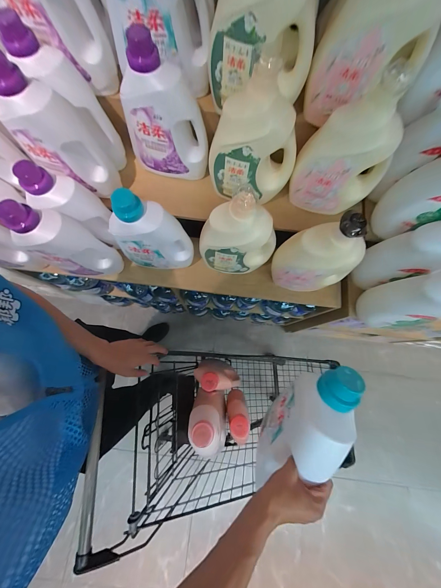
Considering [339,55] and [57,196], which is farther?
[57,196]

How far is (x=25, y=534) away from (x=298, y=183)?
0.796 metres

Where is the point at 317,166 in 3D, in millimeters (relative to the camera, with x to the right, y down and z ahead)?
(248, -327, 583)

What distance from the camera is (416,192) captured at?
0.588 m

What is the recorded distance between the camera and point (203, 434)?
26.27 inches

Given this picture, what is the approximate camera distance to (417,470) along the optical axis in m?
1.347

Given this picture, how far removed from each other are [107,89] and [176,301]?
28.51 inches

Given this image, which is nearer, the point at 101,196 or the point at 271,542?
the point at 101,196

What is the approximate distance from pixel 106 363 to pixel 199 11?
809 mm

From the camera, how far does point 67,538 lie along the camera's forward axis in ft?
3.909

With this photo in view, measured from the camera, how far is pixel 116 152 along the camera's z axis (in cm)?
67.3

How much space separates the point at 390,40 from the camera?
445 mm

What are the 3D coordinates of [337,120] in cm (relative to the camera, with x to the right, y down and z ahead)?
(27.8, -41.2, 54.1)

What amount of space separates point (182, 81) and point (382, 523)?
2.061 meters

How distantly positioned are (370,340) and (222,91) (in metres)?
1.413

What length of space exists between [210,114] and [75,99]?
334 millimetres

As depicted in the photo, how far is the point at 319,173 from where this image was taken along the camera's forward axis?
0.590 meters

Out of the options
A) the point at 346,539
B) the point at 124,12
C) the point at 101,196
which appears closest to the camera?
the point at 124,12

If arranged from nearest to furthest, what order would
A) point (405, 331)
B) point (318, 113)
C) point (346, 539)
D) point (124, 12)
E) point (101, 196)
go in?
point (124, 12) < point (318, 113) < point (101, 196) < point (405, 331) < point (346, 539)

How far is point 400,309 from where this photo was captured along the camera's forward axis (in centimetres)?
60.8

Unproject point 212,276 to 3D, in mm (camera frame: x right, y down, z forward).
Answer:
(-30, -63, 803)

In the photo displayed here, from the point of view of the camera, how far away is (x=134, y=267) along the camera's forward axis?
2.667 ft

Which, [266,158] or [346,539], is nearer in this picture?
[266,158]
